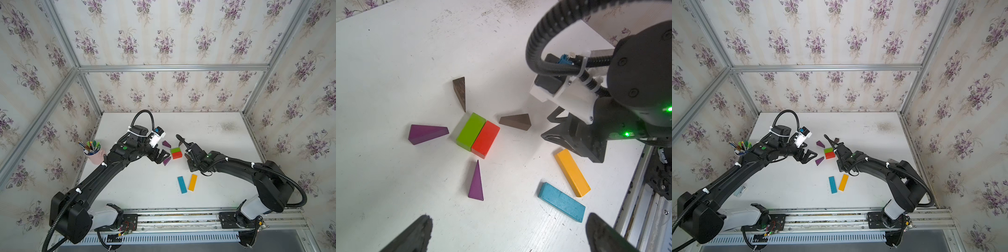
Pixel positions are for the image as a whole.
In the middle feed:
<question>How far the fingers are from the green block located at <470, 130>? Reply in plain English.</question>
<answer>21.2 cm away.</answer>
